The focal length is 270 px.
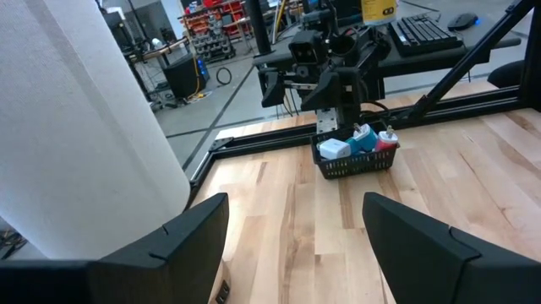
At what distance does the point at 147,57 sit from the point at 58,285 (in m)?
4.98

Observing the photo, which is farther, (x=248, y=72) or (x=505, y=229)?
(x=248, y=72)

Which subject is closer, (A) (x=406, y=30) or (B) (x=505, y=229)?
(B) (x=505, y=229)

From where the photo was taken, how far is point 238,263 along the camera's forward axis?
42.7 centimetres

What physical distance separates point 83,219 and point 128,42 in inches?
191.02

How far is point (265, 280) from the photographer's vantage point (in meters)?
0.39

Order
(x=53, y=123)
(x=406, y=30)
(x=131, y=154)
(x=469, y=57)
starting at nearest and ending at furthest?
(x=53, y=123) < (x=131, y=154) < (x=469, y=57) < (x=406, y=30)

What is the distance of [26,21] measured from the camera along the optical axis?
0.17 meters

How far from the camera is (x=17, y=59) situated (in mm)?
169

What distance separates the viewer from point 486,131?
1.735 ft

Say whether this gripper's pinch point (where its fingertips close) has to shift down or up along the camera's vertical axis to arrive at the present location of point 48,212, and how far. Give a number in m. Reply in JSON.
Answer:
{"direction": "down", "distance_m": 0.026}

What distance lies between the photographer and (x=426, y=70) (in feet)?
2.64

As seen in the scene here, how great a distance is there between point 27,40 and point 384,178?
1.638 ft

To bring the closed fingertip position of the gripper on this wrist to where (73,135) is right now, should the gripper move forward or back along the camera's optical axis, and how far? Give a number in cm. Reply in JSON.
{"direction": "forward", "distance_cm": 8.8}

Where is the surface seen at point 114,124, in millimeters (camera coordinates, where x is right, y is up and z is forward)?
(-127, 24, 218)

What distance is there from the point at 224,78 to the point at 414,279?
5.28m

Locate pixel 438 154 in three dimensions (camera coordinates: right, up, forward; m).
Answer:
(0.311, -0.001, 0.511)

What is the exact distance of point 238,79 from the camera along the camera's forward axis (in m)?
4.90

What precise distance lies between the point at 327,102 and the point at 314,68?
7.1 cm

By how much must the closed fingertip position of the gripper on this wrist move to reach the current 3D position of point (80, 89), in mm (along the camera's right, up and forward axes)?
(-148, 65, 85)

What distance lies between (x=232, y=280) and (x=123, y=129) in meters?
0.28

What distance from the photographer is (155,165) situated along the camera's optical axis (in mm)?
266

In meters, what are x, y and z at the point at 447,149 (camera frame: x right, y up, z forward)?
(0.333, 0.010, 0.518)

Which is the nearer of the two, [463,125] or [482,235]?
[482,235]

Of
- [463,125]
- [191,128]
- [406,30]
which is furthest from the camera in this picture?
[191,128]

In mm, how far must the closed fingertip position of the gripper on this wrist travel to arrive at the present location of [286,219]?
384

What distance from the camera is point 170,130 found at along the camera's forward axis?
12.275 ft
